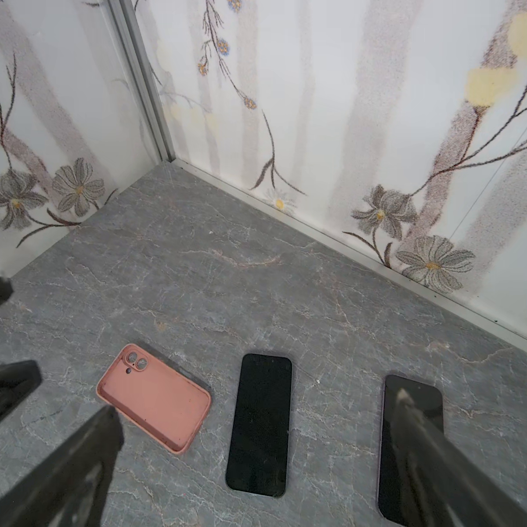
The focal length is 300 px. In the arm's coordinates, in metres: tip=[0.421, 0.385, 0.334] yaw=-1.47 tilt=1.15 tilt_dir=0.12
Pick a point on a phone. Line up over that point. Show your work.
Phone: at (258, 424)
Spot straight below the gripper: (268, 487)
Error right in the picture ~ -0.009 m
Error up in the picture ~ 0.059 m
Picture right, in the arm's axes = (cos(yaw), sin(yaw)) = (cos(-1.47), sin(-1.47)) = (0.101, -0.995)
Picture up, in the arm's axes = (-sin(yaw), cos(yaw)) = (0.995, 0.101)
Move = error right * picture right + error up * picture up = -0.009 * (0.101, -0.995) + 0.059 * (0.995, 0.101) = (0.058, 0.015) m
New position = tip + move = (0.421, 0.385) + (0.058, 0.015) = (0.479, 0.400) m
Length of the move = sqrt(0.058**2 + 0.015**2) = 0.060 m
Lined up to begin with (within 0.02 m)? 0.060 >= 0.02, so no
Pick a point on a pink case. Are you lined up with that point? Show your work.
Pink case: at (154, 397)
Spot straight below the gripper: (268, 487)
Error right in the picture ~ -0.148 m
Error up in the picture ~ 0.093 m
Picture right, in the arm's axes = (cos(yaw), sin(yaw)) = (cos(-1.47), sin(-1.47)) = (0.101, -0.995)
Picture up, in the arm's axes = (-sin(yaw), cos(yaw)) = (0.995, 0.101)
Move = error right * picture right + error up * picture up = -0.148 * (0.101, -0.995) + 0.093 * (0.995, 0.101) = (0.078, 0.157) m
New position = tip + move = (0.421, 0.385) + (0.078, 0.157) = (0.499, 0.542) m
Length of the move = sqrt(0.078**2 + 0.157**2) = 0.175 m
Lined up (within 0.02 m)? 0.175 >= 0.02, so no
